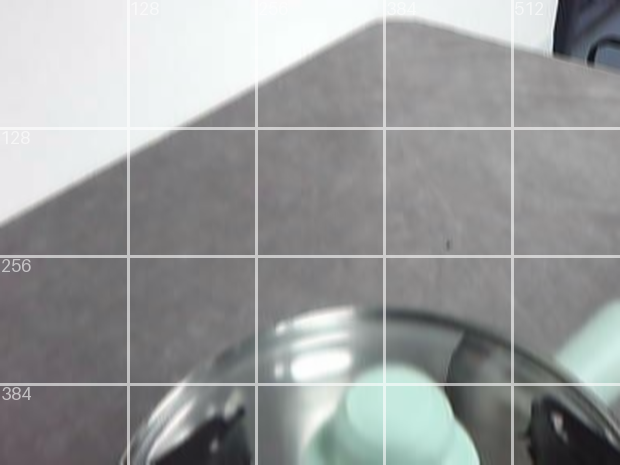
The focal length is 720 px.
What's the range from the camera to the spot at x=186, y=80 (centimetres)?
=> 67.9 centimeters
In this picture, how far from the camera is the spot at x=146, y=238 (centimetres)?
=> 55.3 centimeters
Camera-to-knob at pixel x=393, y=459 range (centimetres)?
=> 17.7 centimeters
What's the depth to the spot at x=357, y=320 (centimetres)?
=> 27.3 centimeters
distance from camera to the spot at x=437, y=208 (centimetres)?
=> 57.2 centimeters
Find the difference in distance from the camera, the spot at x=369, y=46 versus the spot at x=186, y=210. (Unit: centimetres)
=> 24.9 centimeters
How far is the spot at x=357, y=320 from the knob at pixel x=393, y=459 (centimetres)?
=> 9.9 centimeters
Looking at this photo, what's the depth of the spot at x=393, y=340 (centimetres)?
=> 26.8 centimeters
